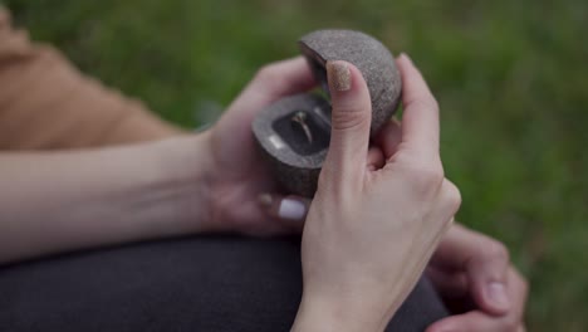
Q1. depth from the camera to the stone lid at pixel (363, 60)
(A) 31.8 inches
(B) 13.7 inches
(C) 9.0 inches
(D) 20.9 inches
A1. D

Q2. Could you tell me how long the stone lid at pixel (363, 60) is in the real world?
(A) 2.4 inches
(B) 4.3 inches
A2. A

